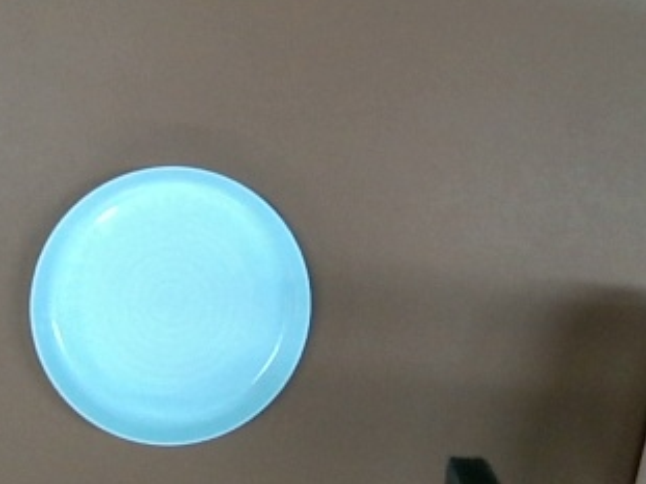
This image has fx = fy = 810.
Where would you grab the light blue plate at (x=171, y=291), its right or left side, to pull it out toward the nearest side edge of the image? left
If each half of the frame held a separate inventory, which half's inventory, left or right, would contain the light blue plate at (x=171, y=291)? left
